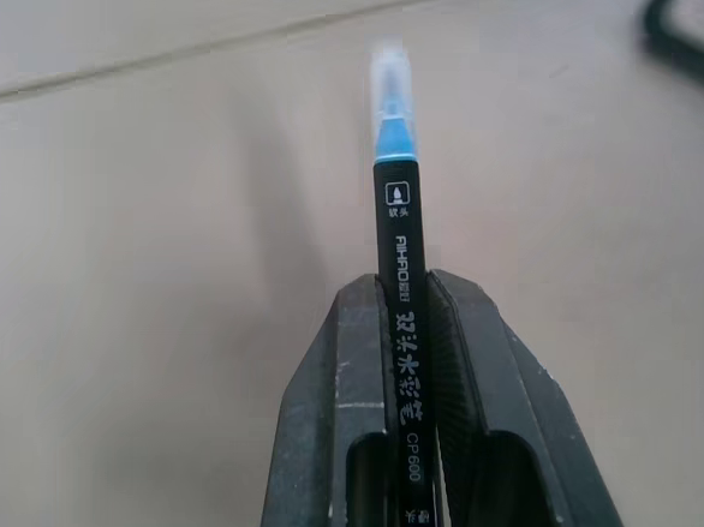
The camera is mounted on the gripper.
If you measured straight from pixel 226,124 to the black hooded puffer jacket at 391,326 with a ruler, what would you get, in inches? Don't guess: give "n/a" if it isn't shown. n/a
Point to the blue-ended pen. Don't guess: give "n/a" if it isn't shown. 400,252
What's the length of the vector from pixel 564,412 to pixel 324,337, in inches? approx 1.4 in
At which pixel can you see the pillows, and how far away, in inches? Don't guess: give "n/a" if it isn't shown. n/a
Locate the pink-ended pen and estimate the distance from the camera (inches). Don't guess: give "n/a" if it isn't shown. n/a
